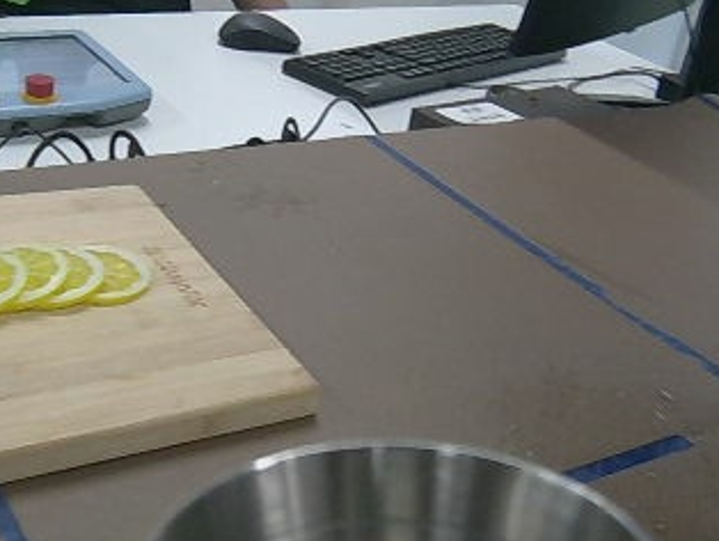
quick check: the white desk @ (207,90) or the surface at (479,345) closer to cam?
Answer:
Of the white desk @ (207,90) and the surface at (479,345), nearest the camera position is the surface at (479,345).
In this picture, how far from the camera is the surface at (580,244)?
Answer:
Along the camera's viewing axis, the surface at (580,244) is 74.1 cm out.
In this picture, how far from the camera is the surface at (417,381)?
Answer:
The camera is separated from the surface at (417,381) by 55.2 cm.
